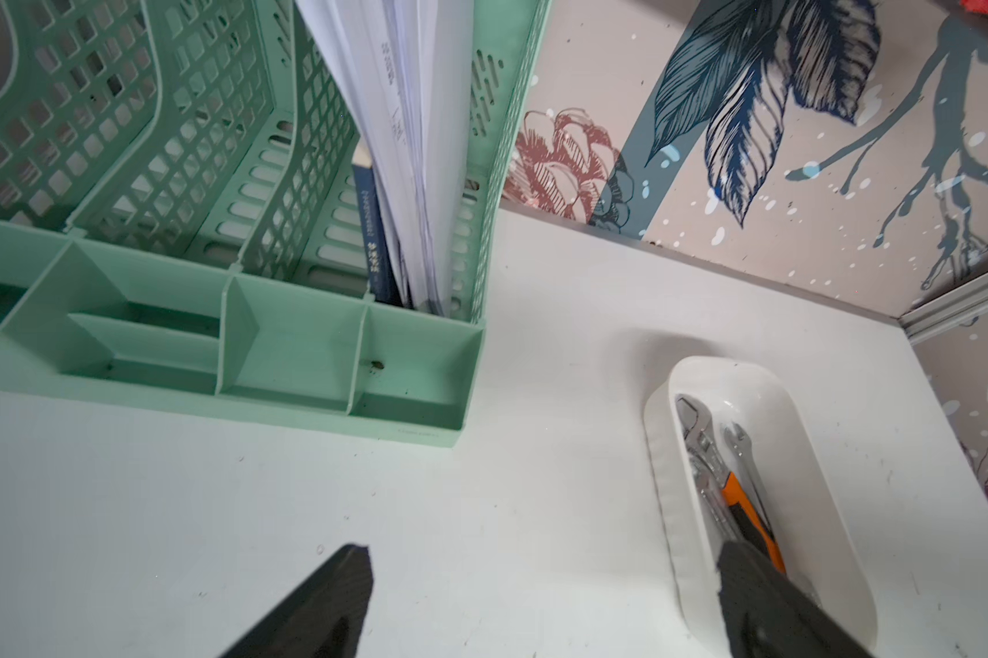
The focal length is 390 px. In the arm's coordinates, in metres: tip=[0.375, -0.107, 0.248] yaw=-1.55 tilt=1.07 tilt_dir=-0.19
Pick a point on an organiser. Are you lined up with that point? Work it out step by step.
Organiser: at (178, 137)
Going straight down, the gripper lands at: (432, 583)
Offset right in the picture ≈ -0.239 m
Offset up in the picture ≈ 0.272 m
Picture right, in the arm's axes = (cos(yaw), sin(yaw)) = (cos(-1.55), sin(-1.55)) = (0.021, -1.000)
Picture up, in the arm's axes = (-sin(yaw), cos(yaw)) = (1.000, 0.021)
Move = offset right × picture right + offset up × picture up = -0.239 × (0.021, -1.000) + 0.272 × (1.000, 0.021) = (0.267, 0.245) m
Goal = tip + move = (0.375, -0.107) + (0.267, 0.245) = (0.642, 0.138) m
Distance to move = √(0.267² + 0.245²) = 0.362 m
Lined up (within 0.02 m)? 0.362 ≥ 0.02, so no
